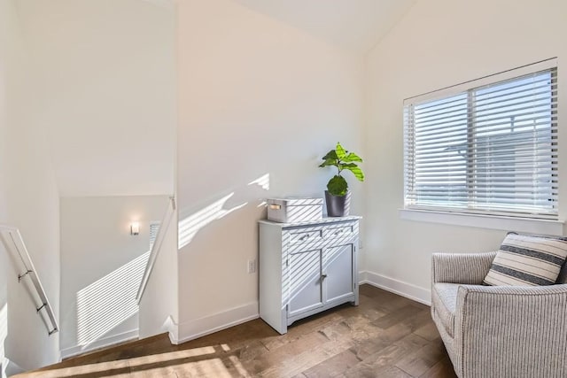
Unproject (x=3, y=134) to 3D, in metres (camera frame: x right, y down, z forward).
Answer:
(-1.82, -0.36, 1.85)

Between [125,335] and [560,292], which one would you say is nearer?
[560,292]

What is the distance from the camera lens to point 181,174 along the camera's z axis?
81.8 inches

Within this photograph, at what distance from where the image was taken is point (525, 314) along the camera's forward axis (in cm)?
139

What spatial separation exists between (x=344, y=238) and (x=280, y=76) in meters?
1.57

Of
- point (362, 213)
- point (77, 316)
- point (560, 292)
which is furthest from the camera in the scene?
point (77, 316)

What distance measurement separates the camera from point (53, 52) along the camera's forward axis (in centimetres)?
245

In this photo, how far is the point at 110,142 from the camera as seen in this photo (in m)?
3.25

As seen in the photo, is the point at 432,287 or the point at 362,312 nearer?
the point at 432,287

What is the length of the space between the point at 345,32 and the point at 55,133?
3200 millimetres

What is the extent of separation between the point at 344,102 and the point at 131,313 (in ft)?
14.6

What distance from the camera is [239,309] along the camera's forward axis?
2.34 metres

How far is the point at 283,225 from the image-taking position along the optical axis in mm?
2158

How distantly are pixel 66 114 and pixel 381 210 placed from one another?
11.2 ft

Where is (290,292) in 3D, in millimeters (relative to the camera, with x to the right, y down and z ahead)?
(52, 804, 2199)

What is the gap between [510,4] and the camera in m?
2.15

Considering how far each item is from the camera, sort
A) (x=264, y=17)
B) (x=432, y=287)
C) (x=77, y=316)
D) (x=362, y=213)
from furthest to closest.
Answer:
(x=77, y=316)
(x=362, y=213)
(x=264, y=17)
(x=432, y=287)

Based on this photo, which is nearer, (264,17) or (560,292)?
(560,292)

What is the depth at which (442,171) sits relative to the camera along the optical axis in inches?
104

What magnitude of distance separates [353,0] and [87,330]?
549 centimetres

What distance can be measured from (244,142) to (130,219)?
114 inches

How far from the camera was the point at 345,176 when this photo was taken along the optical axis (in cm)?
310

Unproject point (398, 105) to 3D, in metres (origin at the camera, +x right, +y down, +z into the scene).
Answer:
(1.19, -0.86, 2.94)
